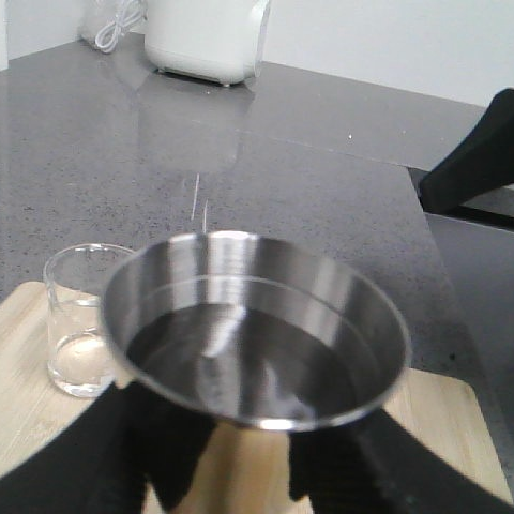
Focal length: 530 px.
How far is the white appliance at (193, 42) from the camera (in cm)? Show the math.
Actual span ≈ 20.6 cm
Edges: (145, 42), (263, 42)
Span in pixels = 263 − 145 = 118 px
Distance = focal length × actual span ÷ span in pixels = 530 × 20.6 ÷ 118 = 92.5 cm
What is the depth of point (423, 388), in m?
0.304
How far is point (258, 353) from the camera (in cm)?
12.8
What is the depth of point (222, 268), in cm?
12.7
